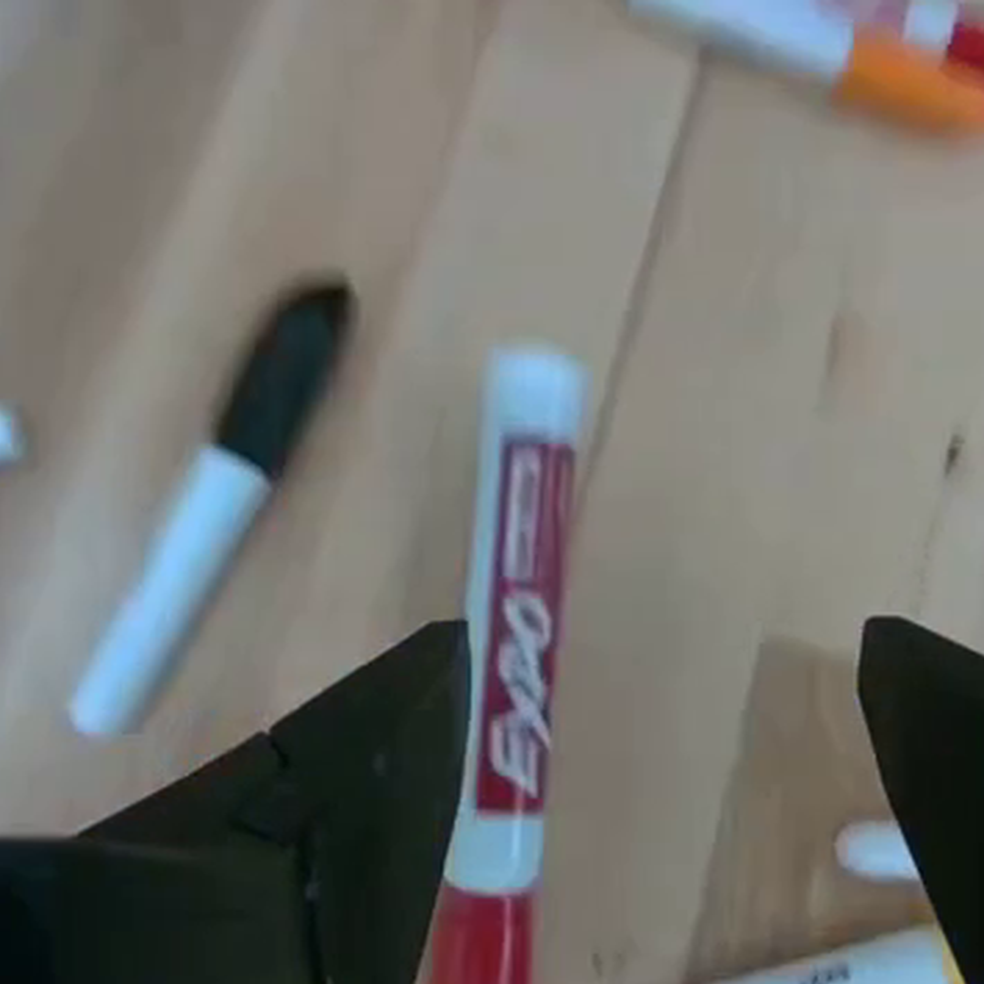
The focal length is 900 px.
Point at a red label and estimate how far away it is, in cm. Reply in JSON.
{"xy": [536, 458], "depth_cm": 15.8}
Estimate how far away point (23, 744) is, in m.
0.150
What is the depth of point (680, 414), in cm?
18.3
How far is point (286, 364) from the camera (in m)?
0.160
